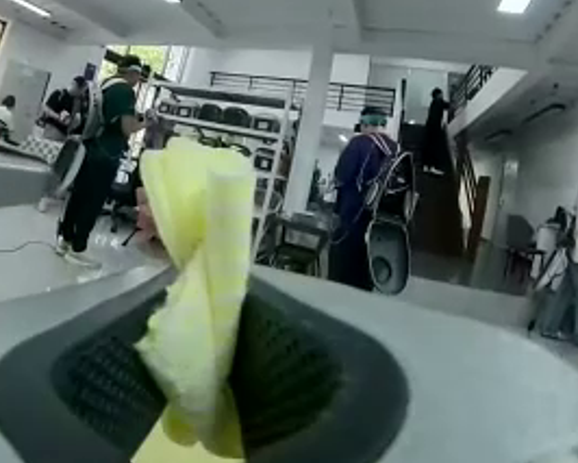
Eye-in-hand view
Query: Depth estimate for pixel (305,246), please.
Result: 3.56 meters
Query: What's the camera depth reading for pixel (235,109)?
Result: 3.46 meters
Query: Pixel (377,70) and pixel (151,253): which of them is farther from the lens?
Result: pixel (377,70)
